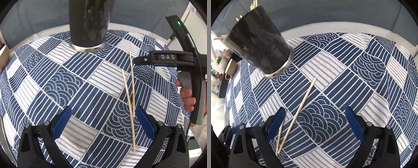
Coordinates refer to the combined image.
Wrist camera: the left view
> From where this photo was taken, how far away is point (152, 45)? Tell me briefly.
That's 30.0 cm.
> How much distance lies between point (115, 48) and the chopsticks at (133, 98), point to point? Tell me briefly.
It's about 15.4 cm.
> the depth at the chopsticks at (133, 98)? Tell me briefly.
Looks like 16.3 cm.
